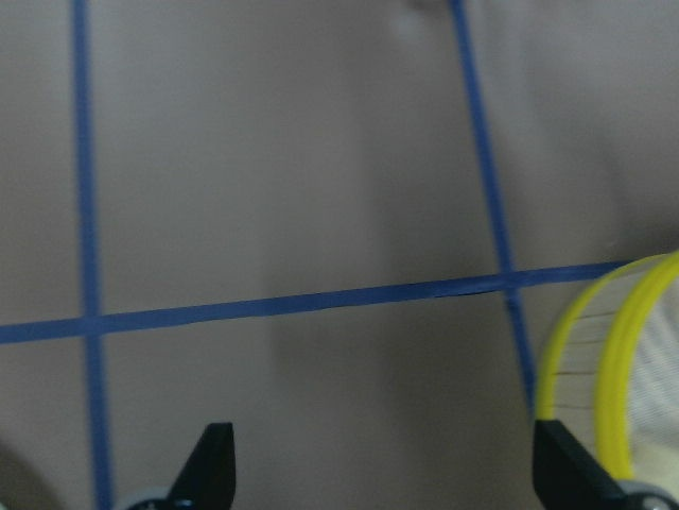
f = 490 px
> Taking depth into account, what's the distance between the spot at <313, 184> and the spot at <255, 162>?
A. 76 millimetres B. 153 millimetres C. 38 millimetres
C. 38 millimetres
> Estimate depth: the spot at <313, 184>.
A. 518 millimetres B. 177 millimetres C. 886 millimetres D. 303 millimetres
D. 303 millimetres
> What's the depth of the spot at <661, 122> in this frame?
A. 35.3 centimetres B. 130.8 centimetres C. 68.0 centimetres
A. 35.3 centimetres
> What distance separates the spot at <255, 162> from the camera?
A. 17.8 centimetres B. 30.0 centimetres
B. 30.0 centimetres
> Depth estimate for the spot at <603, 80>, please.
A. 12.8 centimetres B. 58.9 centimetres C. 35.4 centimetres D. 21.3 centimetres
C. 35.4 centimetres
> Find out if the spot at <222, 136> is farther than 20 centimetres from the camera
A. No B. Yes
B. Yes
